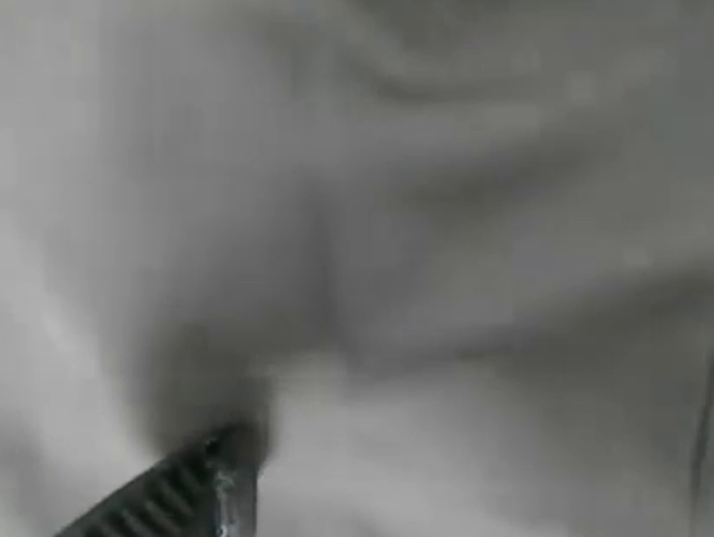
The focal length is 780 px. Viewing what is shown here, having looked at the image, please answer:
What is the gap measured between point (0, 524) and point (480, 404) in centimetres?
8.8

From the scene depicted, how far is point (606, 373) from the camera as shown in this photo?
120 millimetres

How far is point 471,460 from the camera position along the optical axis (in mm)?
124

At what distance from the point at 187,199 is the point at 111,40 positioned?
2.5 cm

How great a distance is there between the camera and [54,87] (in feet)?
0.382

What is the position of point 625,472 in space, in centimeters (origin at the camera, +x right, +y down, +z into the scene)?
(4.2, 3.2, 12.3)

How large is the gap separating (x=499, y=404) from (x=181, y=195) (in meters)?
0.058

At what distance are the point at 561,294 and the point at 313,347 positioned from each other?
0.038 meters

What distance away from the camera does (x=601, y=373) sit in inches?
4.72

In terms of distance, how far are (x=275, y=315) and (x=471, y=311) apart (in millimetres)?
30

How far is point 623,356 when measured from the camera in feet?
0.390

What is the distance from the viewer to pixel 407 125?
0.368 feet

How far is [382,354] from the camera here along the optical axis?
122 mm

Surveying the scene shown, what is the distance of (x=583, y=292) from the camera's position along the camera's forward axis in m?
0.116

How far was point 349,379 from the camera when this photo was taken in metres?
0.124

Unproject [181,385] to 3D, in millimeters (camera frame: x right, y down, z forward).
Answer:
(-29, 19, 125)

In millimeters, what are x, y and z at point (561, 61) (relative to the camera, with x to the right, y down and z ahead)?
(27, -28, 110)

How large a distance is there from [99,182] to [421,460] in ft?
0.220
